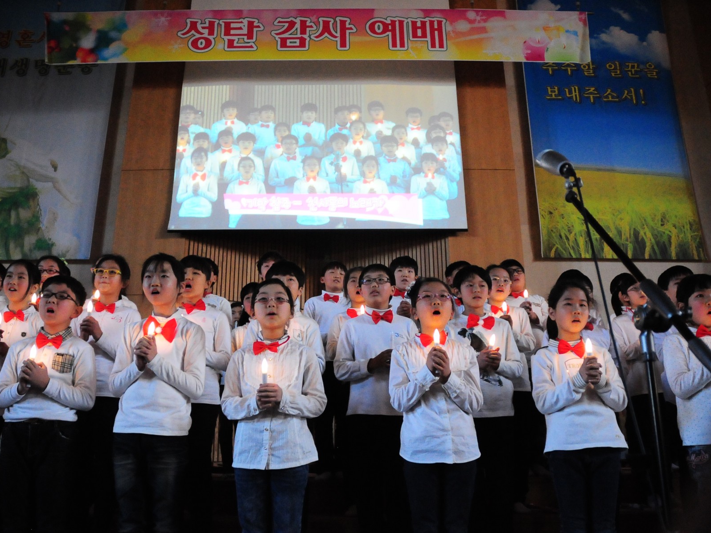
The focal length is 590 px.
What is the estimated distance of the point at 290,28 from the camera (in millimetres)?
6432

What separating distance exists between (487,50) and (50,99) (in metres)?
5.06

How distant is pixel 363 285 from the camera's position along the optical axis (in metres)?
3.70

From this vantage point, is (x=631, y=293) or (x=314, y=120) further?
(x=314, y=120)

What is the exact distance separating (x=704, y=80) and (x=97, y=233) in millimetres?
7302

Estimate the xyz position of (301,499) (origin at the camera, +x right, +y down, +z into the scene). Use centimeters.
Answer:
(-25, 105, 264)

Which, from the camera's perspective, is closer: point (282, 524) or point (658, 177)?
point (282, 524)

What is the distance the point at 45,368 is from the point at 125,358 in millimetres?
359

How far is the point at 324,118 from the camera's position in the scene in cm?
651

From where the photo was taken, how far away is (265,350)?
9.41 ft

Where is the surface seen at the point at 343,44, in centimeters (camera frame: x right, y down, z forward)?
(-13, -243, 640)

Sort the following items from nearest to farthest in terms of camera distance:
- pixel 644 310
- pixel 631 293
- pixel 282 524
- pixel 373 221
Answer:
1. pixel 644 310
2. pixel 282 524
3. pixel 631 293
4. pixel 373 221

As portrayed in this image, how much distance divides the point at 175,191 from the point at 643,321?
212 inches

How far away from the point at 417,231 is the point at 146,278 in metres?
3.72

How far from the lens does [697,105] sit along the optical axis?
700 cm

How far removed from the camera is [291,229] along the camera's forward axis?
6159 millimetres

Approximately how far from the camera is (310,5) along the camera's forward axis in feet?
22.5

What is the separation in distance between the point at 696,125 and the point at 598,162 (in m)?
1.39

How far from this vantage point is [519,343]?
3803 mm

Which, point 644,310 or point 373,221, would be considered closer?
point 644,310

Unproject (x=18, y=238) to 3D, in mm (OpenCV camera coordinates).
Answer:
(-3700, -310, 6378)

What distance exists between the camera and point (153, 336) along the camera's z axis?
272 centimetres

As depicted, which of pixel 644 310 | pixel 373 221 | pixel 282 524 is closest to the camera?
pixel 644 310
